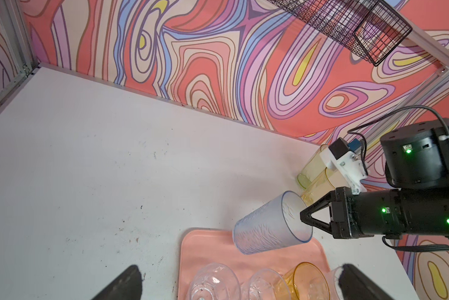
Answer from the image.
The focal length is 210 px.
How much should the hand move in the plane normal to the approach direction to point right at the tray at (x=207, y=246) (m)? 0.070 m to the left, then 0.264 m down
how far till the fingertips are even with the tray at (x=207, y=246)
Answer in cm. Around 25.3 cm
